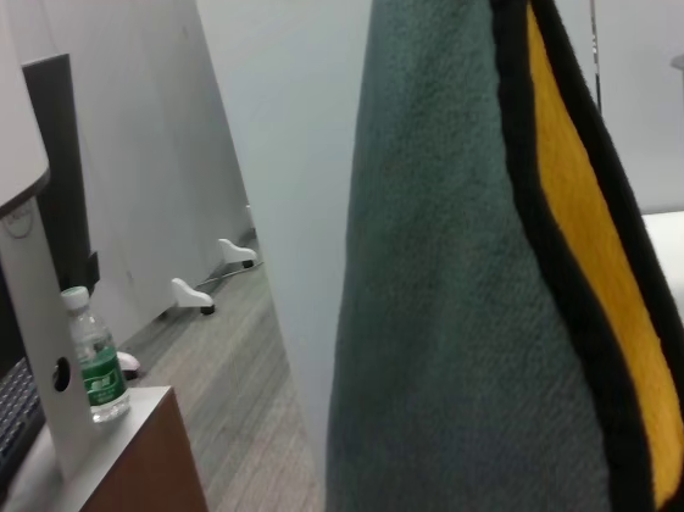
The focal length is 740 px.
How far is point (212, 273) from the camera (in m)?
2.561
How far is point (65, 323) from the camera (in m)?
0.824
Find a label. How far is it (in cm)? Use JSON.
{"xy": [101, 374], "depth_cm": 88.7}
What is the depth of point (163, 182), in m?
2.328
